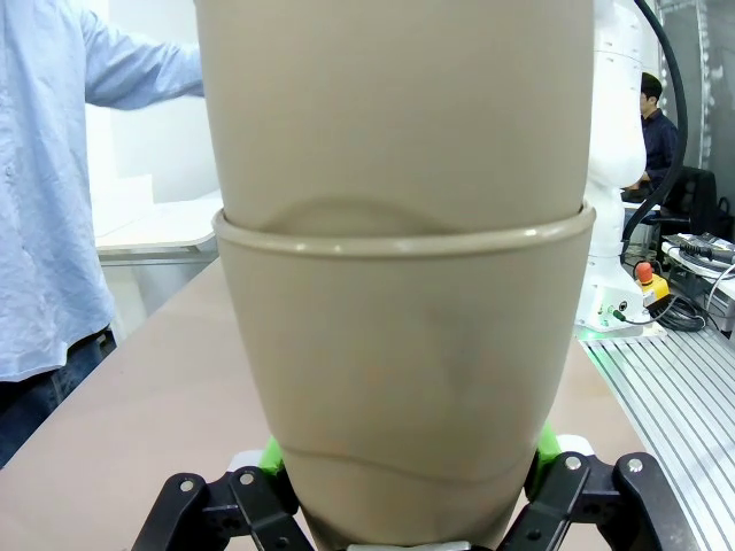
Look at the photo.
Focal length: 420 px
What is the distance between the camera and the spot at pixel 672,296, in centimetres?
81 centimetres

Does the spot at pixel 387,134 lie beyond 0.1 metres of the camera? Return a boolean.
False

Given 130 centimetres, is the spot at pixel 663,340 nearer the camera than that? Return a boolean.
True

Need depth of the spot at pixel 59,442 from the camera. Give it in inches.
12 inches

